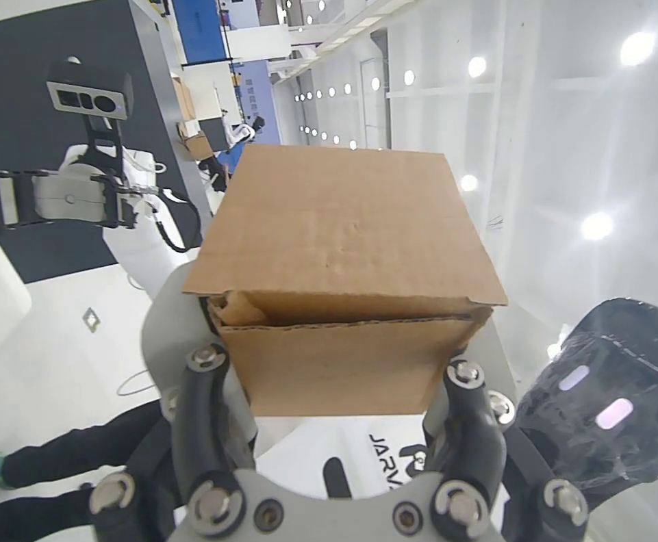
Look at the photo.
Comparing the spot at pixel (24,365) with the spot at pixel (569,140), the nearer to the camera is the spot at pixel (24,365).
The spot at pixel (541,134) sits deeper in the scene than the spot at pixel (589,296), by 1.08 m.
From the viewpoint of this photo, the spot at pixel (591,163) is 3.77 m away.
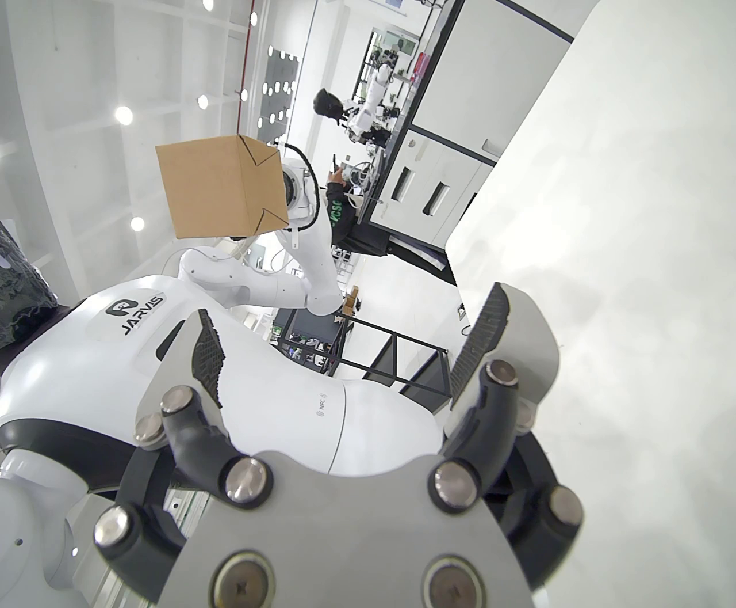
Comparing the spot at pixel (165,221) with the spot at pixel (575,460), the nearer to the camera is the spot at pixel (575,460).
The spot at pixel (91,152) sits deeper in the scene than the spot at pixel (76,49), by 0.69 m.
From the viewpoint of this photo, the spot at pixel (322,27) is 5.32 m away.
